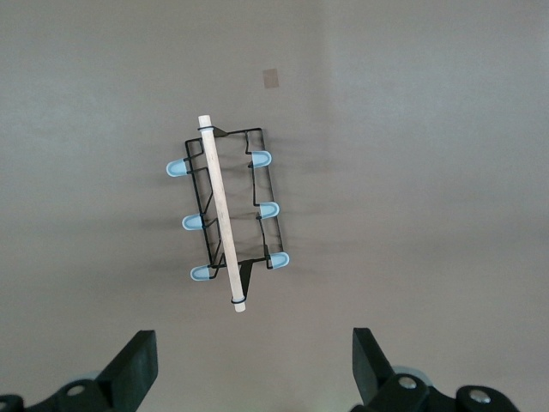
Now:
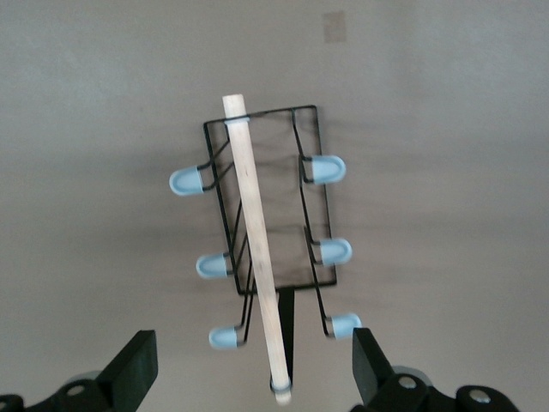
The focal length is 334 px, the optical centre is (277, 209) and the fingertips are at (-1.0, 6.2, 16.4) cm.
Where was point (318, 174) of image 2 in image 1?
[256, 162]
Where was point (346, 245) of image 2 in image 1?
[276, 205]
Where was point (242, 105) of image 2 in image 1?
[209, 121]
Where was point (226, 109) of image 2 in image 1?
[200, 122]
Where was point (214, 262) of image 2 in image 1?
[194, 219]
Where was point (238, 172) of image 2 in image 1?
[208, 158]
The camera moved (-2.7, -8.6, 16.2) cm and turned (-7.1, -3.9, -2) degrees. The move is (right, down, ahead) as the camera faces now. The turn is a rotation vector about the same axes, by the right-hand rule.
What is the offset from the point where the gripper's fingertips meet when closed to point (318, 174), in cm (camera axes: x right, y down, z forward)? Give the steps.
In image 1: (256, 162)
Lens distortion: small
Corrected for the turn = (256, 162) rotated by (7.1, 3.9, 2) degrees = (281, 119)
Disparity in y = 119 − 174 = -55 px
Pixels from centre = 119 − 209 = -90 px
Depth = (focal length × move down − pixels from centre × move ahead) / disparity = (334 × (-8.6) − (-90) × 16.2) / (-55) = (-2872.4 − (-1458)) / (-55) = -1414.4 / (-55) = 25.7 cm
Right of the camera = (x − centre x) × depth / focal length = (318 − 277) × 25.7 / 334 = 3.2 cm
Down from the camera = (y − centre y) × depth / focal length = (174 − 209) × 25.7 / 334 = -2.7 cm
From the fingertips = (right, down, depth) − fingertips = (3.2, -2.7, 25.7) − (-1.0, 6.2, 16.4) = (4.2, -8.9, 9.3) cm
Between the fingers? no
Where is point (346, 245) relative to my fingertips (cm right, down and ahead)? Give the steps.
In image 1: (276, 205)
Lens distortion: small
Corrected for the turn = (276, 205) rotated by (7.1, 3.9, 2) degrees = (300, 164)
Disparity in y = 164 − 245 = -81 px
Pixels from centre = 164 − 209 = -45 px
Depth = (focal length × move down − pixels from centre × move ahead) / disparity = (334 × (-8.6) − (-45) × 16.2) / (-81) = (-2872.4 − (-729)) / (-81) = -2143.4 / (-81) = 26.5 cm
Right of the camera = (x − centre x) × depth / focal length = (346 − 277) × 26.5 / 334 = 5.5 cm
Down from the camera = (y − centre y) × depth / focal length = (245 − 209) × 26.5 / 334 = 2.9 cm
From the fingertips = (right, down, depth) − fingertips = (5.5, 2.9, 26.5) − (-1.0, 6.2, 16.4) = (6.5, -3.3, 10.1) cm
Between the fingers? no
